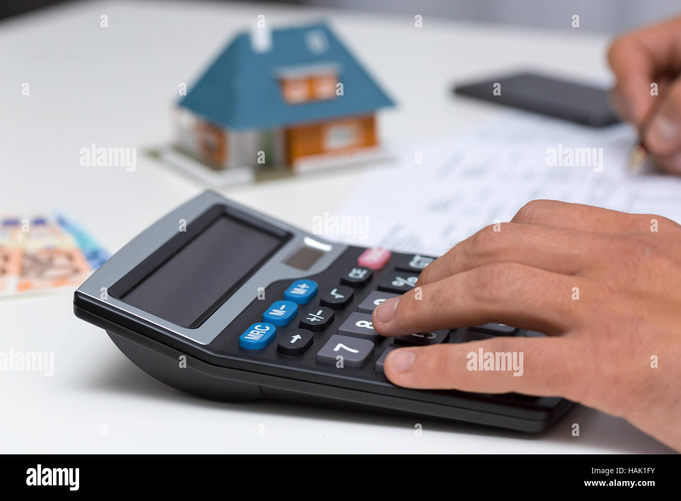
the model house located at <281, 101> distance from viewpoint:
0.653 m
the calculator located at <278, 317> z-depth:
0.463 m
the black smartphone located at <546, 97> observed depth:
0.770 m
